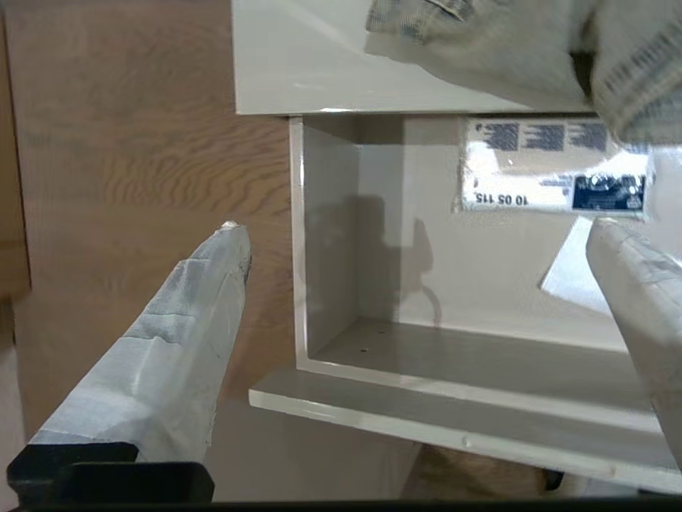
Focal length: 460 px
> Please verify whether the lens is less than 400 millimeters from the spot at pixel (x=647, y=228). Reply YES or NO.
NO
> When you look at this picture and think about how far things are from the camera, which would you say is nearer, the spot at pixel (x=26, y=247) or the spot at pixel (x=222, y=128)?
spot at pixel (x=222, y=128)
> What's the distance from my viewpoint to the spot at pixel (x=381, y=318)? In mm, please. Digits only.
651
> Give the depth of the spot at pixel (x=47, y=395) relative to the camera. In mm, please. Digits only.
1684
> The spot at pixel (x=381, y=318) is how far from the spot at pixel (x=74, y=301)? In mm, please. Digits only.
1291
